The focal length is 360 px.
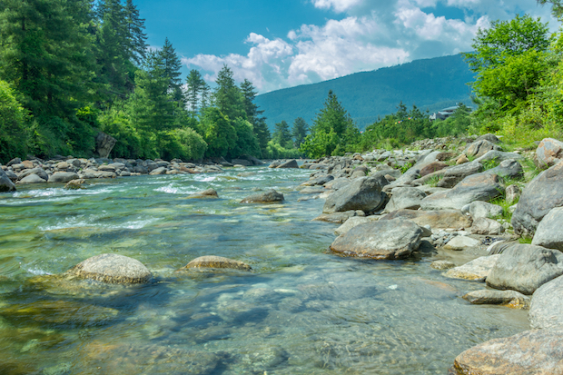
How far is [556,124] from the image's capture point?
1052 centimetres

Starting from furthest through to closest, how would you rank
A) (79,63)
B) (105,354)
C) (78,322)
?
(79,63)
(78,322)
(105,354)

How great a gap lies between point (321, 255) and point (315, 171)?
24362 millimetres

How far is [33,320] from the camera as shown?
10.4 ft

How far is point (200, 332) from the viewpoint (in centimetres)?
311

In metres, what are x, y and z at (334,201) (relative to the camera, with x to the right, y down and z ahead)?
(1.32, 0.34, 9.25)

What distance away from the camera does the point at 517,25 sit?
23.1 metres

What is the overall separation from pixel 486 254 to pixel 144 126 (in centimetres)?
3925

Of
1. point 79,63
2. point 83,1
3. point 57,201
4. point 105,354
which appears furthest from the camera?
point 83,1

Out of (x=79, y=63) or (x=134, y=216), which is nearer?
(x=134, y=216)

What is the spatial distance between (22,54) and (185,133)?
22132 mm

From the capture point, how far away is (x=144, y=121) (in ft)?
128

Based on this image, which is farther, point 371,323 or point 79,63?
point 79,63

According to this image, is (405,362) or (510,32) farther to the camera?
(510,32)

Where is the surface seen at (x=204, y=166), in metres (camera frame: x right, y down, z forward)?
(-8.34, -2.27, 38.28)

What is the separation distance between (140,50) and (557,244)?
7611cm

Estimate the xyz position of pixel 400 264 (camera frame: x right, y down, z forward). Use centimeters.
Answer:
(167, 109, 528)

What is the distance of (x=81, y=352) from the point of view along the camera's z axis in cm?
270

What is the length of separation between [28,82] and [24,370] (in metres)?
29.8

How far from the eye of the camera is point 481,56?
2376 cm

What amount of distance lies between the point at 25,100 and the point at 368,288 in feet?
93.0

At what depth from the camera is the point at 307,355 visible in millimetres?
2777

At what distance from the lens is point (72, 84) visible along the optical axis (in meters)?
27.4
